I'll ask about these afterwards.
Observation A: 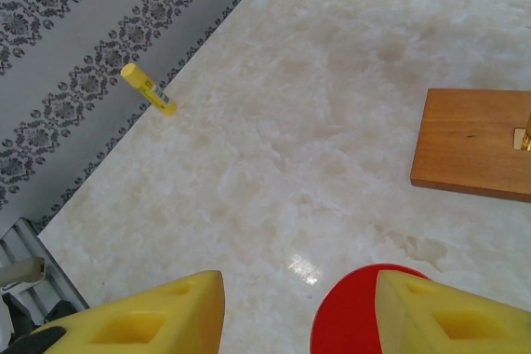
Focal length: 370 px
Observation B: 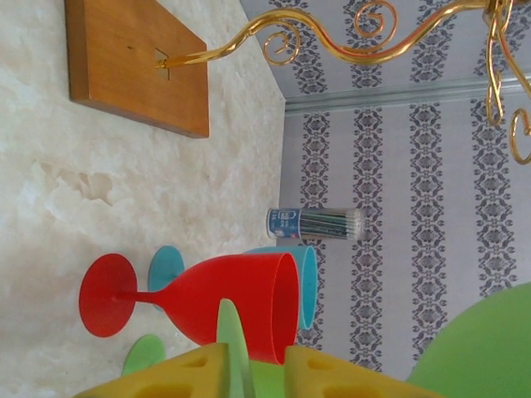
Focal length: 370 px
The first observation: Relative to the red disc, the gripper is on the left.
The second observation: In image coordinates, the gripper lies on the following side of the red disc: right.
